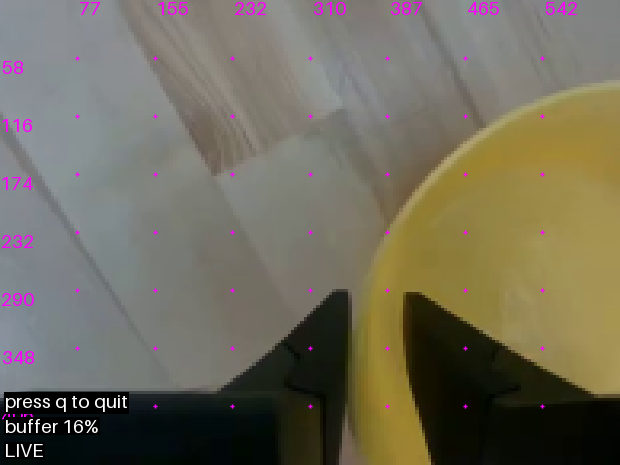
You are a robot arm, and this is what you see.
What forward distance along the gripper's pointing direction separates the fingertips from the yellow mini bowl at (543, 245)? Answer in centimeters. Around 2.7 centimetres to go.
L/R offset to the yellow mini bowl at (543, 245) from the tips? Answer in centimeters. Close to 5.3 centimetres to the right.
